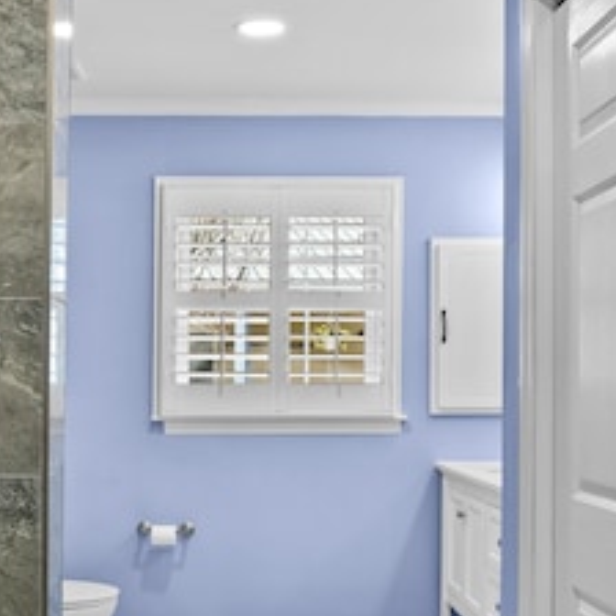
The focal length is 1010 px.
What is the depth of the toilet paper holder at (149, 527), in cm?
421.9
